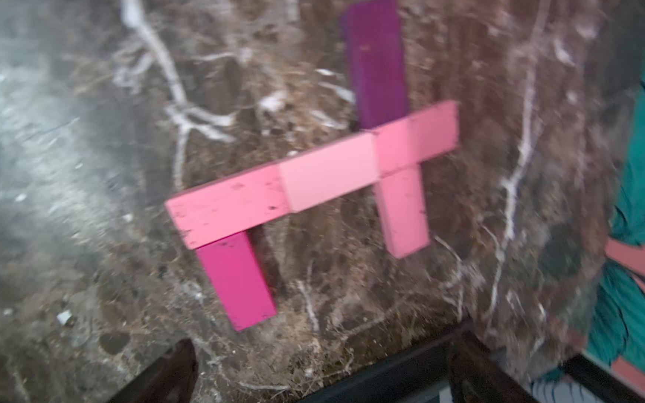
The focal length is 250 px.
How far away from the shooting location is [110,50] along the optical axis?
11.8 cm

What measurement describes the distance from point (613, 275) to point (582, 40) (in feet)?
0.999

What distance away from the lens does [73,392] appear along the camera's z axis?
0.155m

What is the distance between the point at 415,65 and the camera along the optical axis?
16.5cm

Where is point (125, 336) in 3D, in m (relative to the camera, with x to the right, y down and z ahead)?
(-0.125, 0.080, 0.156)

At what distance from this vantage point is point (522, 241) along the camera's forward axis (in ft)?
0.804

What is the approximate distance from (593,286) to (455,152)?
0.295m

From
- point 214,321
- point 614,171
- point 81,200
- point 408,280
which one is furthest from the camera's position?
point 614,171

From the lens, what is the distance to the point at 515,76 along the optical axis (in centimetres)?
19.0

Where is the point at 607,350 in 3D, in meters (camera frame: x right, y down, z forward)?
(0.416, 0.202, 0.363)

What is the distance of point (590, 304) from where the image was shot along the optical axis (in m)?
0.320

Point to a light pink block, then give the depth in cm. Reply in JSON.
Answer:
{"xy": [403, 210], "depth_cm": 17.6}

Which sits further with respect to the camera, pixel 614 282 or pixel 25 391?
pixel 614 282

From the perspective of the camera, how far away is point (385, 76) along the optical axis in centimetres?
14.7

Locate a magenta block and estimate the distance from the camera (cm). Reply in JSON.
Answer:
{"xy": [236, 280], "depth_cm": 15.4}

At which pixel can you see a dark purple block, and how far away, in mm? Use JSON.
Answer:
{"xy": [376, 60], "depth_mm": 143}

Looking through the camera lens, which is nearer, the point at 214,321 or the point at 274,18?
the point at 274,18

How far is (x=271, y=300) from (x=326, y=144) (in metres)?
0.101

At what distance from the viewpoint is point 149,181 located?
0.138m

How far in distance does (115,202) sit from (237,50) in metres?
0.101
